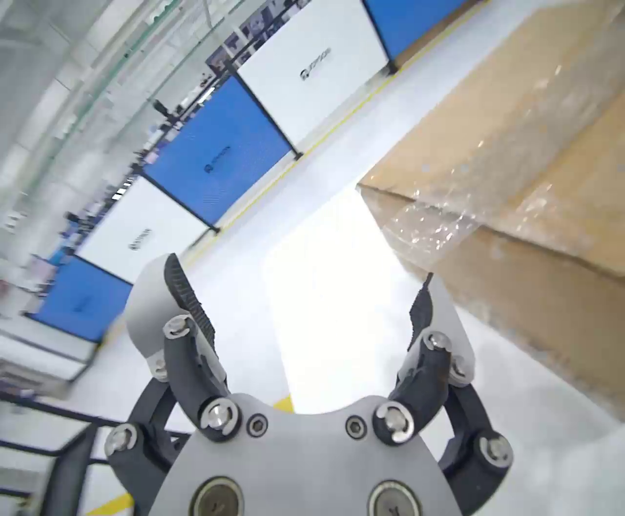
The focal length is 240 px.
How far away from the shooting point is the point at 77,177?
5.69m

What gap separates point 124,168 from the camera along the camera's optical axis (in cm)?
590.0

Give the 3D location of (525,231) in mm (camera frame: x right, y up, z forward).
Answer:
(112, 16, 112)

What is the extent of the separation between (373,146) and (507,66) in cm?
198.9

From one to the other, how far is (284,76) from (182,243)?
2.27 m

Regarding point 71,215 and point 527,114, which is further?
point 71,215

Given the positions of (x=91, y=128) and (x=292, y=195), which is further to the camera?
(x=91, y=128)

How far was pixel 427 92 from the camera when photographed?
6.343 feet

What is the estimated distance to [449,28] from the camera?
244.1cm

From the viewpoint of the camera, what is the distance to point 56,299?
290.7 cm

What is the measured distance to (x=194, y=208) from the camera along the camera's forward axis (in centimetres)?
282.8

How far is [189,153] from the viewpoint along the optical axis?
98.22 inches

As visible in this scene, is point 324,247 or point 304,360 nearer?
point 304,360

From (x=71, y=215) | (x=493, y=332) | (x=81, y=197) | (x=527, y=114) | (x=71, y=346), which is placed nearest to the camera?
(x=527, y=114)

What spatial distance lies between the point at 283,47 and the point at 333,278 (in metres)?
2.82

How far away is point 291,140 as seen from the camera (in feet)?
8.94

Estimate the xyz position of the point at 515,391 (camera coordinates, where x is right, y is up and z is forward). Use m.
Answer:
(0.188, -0.112, 0.193)

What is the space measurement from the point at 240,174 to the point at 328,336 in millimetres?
2809

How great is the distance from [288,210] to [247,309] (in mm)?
1001

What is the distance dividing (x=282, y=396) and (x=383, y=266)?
1113 mm

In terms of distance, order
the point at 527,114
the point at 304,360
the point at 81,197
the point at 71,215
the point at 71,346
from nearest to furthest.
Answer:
1. the point at 527,114
2. the point at 304,360
3. the point at 71,346
4. the point at 71,215
5. the point at 81,197

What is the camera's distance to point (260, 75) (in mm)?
2284

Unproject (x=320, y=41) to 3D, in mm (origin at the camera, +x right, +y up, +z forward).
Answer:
(167, 2250, 2253)
